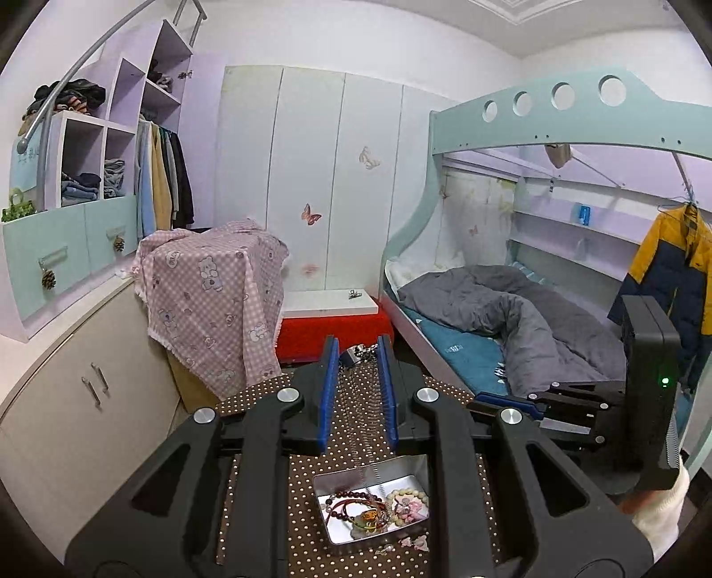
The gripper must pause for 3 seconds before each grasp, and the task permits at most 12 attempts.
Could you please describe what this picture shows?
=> The picture shows a bedroom with a bed, storage units and hanging clothes, viewed from behind a black gripper facing a polka-dot surface that holds an open container of beaded jewellery.
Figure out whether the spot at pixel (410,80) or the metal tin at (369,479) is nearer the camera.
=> the metal tin at (369,479)
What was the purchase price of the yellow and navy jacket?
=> The photo cannot show that.
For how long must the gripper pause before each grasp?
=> The gripper must pause for 3 seconds before each grasp.
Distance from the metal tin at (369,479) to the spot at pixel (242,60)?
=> 2.0 m
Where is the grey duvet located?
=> The grey duvet is on the bed.
